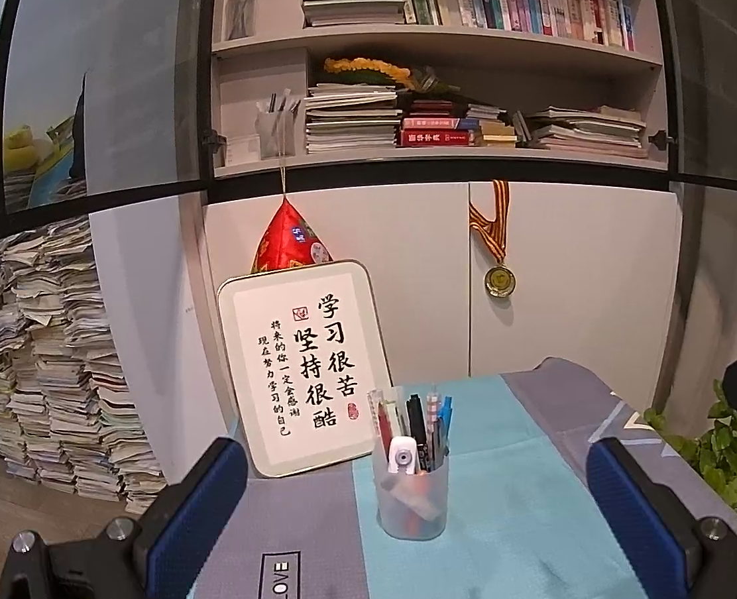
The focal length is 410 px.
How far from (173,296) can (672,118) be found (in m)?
1.15

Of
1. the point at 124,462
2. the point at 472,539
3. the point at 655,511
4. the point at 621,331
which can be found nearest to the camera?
the point at 655,511

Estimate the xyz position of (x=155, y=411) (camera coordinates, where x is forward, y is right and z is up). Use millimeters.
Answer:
(817, -497, -245)

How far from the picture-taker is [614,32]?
2.436ft

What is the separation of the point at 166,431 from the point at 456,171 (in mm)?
852

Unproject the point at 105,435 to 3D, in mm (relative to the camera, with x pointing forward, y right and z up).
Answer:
(949, -779, -368)

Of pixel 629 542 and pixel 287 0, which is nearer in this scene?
pixel 629 542

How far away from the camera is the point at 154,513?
0.239 feet

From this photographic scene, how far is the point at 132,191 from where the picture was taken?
494mm

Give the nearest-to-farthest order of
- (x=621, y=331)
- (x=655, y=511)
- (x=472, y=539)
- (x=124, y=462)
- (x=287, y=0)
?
(x=655, y=511)
(x=472, y=539)
(x=287, y=0)
(x=621, y=331)
(x=124, y=462)

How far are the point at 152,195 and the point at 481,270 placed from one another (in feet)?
2.02

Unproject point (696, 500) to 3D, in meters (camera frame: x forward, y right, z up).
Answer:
(0.299, 0.360, -0.223)

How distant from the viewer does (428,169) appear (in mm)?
751

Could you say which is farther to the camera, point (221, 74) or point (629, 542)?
point (221, 74)

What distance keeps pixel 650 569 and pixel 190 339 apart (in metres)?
0.82

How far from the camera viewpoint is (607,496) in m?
0.08

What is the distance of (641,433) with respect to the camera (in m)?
0.43

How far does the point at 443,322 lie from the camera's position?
820 mm

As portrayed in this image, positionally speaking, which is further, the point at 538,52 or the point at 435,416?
the point at 538,52

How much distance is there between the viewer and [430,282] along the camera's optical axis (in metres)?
0.80

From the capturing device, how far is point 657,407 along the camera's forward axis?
906mm

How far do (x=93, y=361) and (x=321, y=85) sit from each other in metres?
0.87

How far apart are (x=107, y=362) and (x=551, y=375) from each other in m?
1.02
